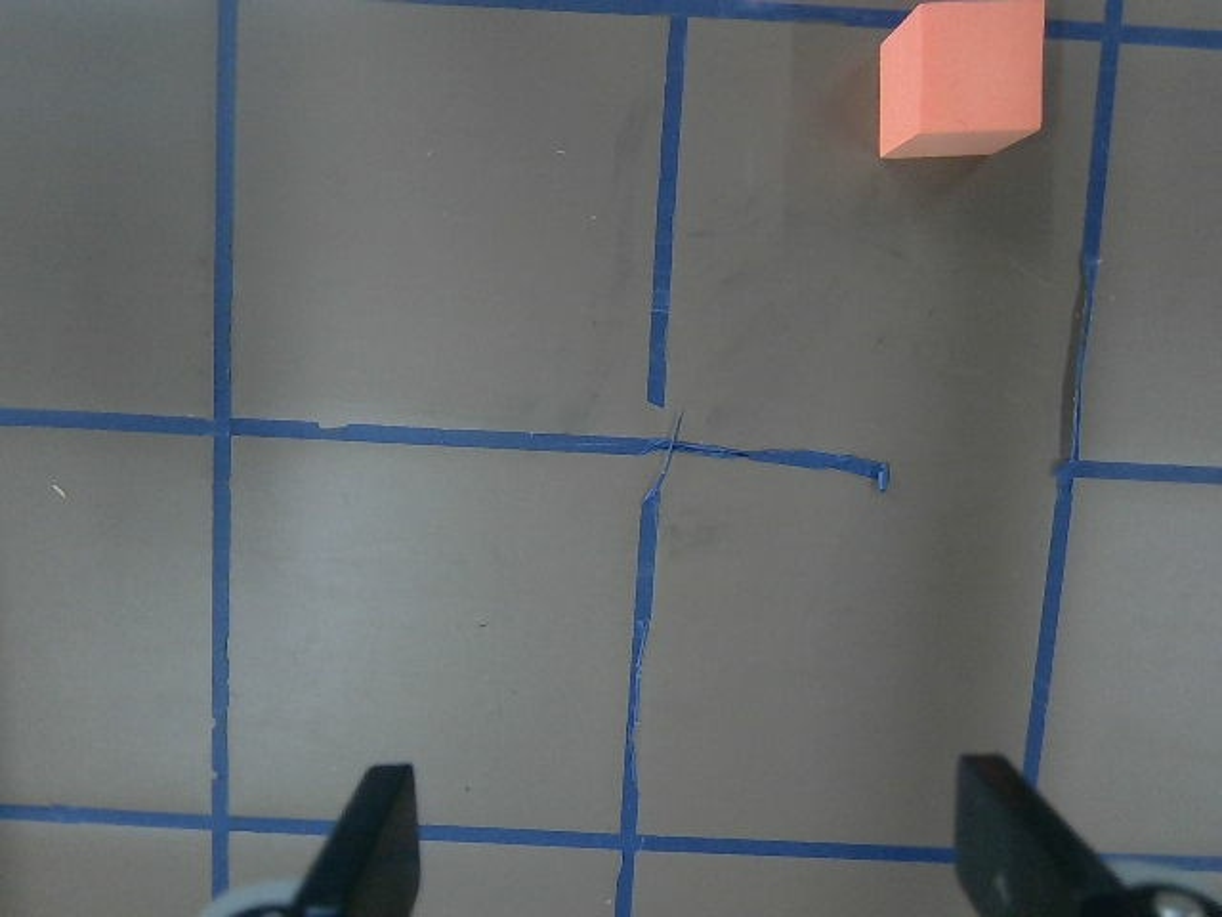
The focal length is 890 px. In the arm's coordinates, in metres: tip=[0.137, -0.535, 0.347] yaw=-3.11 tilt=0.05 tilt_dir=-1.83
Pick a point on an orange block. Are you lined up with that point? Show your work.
Orange block: pixel (965, 79)
Where the gripper would land: (632, 530)
Gap right in the picture ≈ 0.162 m
Gap up in the picture ≈ 0.224 m
Picture right, in the arm's axes = (cos(yaw), sin(yaw)) = (cos(-3.11), sin(-3.11)) = (-1.000, -0.032)
Picture up, in the arm's axes = (-sin(yaw), cos(yaw)) = (0.032, -1.000)
Move = gap right × picture right + gap up × picture up = 0.162 × (-1.000, -0.032) + 0.224 × (0.032, -1.000) = (-0.155, -0.229) m
New position = tip + move = (0.137, -0.535) + (-0.155, -0.229) = (-0.018, -0.764) m
Length of the move = √((-0.155)² + (-0.229)²) = 0.277 m
Lined up (within 0.02 m)? 0.277 ≥ 0.02, so no
